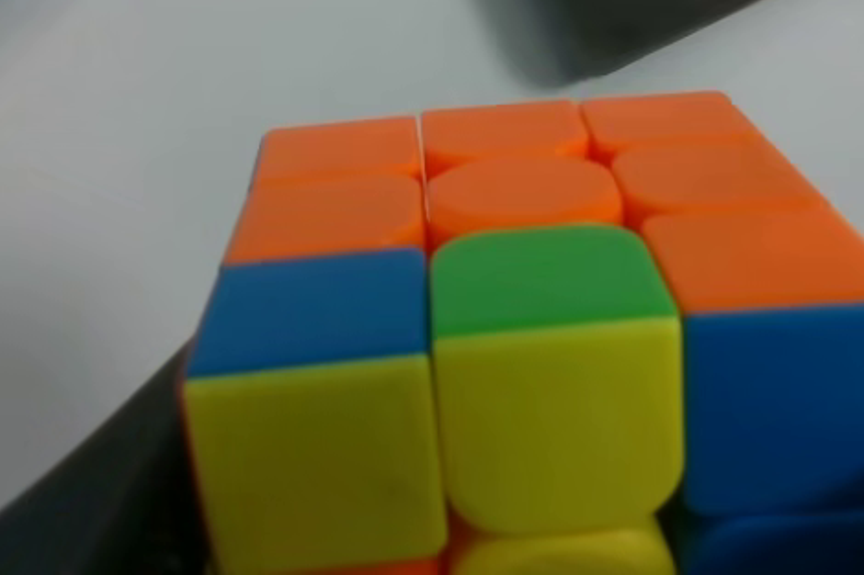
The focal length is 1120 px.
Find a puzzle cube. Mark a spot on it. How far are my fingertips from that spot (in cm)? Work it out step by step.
Where the fingertips would meet: at (536, 397), depth ≈ 12.0 cm
Puzzle cube: at (800, 322), depth ≈ 8.2 cm
Ahead = object depth − fingertip depth = 8.2 − 12.0 = -3.8 cm
Right of the fingertips ≈ 1.8 cm
Down from the fingertips ≈ -1.4 cm
Distance = √(ahead² + right² + down²) = √((-3.8)² + 1.8² + (-1.4)²) = 4.4 cm
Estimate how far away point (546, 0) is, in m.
0.309
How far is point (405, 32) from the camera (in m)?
0.308
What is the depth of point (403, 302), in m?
0.085
